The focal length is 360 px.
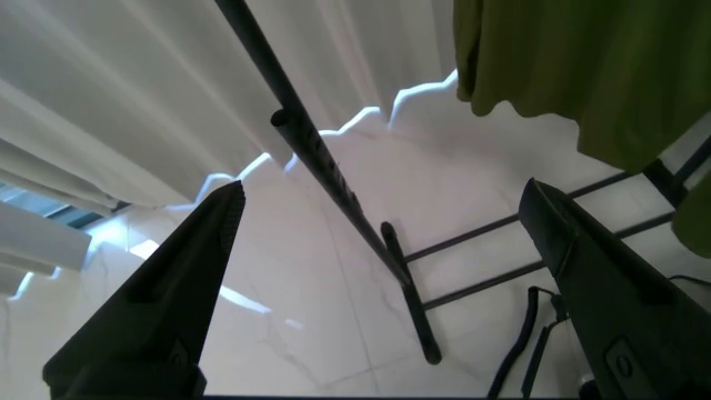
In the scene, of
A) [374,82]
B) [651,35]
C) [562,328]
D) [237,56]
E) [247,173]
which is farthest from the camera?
[247,173]

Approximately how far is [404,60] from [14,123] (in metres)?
1.165

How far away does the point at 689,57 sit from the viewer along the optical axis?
395mm

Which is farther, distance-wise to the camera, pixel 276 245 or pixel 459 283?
pixel 276 245

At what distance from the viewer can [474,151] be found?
116.9cm

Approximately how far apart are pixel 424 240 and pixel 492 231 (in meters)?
0.194

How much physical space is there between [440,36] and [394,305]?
0.846m

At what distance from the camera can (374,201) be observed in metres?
1.195

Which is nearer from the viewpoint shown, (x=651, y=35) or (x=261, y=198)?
(x=651, y=35)

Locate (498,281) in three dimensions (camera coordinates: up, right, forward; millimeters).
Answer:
(-213, 387, 962)

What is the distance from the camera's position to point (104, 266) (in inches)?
55.36

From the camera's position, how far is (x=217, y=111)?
114.7cm

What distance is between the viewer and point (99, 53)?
88.7 cm

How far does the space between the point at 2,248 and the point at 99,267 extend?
11.62 inches

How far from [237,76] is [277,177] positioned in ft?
1.339

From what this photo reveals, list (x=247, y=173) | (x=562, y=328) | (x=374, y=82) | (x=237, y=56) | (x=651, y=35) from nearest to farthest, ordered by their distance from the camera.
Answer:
(x=651, y=35) → (x=562, y=328) → (x=237, y=56) → (x=374, y=82) → (x=247, y=173)

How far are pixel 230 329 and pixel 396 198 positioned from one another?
67.2 cm

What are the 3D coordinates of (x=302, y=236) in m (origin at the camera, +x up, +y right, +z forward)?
(-0.113, -0.170, 1.208)

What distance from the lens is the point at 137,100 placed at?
3.380 ft

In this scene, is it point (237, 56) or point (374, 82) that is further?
point (374, 82)

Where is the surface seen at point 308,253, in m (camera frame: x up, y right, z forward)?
(-0.168, -0.147, 1.173)

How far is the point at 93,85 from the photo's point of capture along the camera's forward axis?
3.158 ft

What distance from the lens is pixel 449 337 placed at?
3.090 feet
